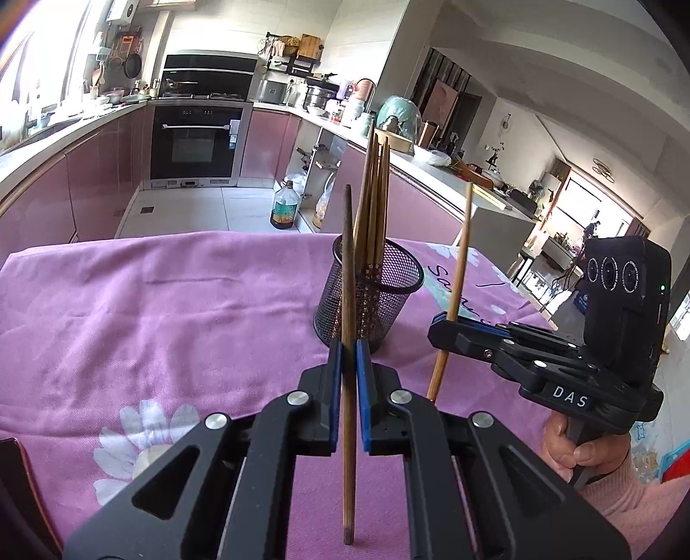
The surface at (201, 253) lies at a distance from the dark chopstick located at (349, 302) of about 23.8 cm.
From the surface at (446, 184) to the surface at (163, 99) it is 202.3 cm.
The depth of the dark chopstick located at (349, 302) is 13.4 cm.
